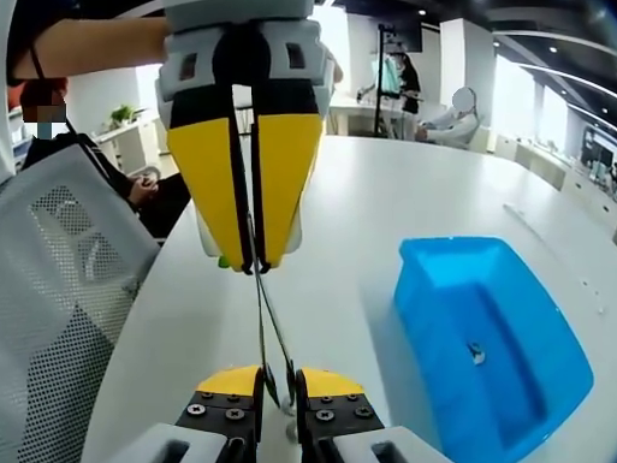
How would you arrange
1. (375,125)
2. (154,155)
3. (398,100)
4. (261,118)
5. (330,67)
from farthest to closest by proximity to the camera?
(154,155) > (398,100) > (375,125) > (330,67) > (261,118)

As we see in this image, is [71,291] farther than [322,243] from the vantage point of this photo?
No

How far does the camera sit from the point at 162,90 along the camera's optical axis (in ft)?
0.26

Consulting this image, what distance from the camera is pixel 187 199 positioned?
88.0cm

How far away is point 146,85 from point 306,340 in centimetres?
495.2

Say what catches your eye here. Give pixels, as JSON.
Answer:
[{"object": "tweezers", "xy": [271, 334]}, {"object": "mesh-backed chair", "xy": [41, 322]}]

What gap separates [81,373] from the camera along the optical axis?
0.12 metres

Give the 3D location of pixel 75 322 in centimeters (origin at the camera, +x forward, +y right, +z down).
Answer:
(13.8, -19.8, 7.4)

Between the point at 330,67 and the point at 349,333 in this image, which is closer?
the point at 330,67

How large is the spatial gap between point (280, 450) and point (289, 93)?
17.0 cm

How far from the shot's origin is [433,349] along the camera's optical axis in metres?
0.13

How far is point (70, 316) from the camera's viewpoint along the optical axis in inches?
5.36

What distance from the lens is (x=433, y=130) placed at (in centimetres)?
190.6

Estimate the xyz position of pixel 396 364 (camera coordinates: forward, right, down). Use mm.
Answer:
(150, 62, 89)

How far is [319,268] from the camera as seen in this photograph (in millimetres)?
235

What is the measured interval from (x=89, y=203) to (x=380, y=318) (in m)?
0.29

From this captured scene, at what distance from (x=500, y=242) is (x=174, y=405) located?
294 mm

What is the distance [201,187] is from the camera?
69mm
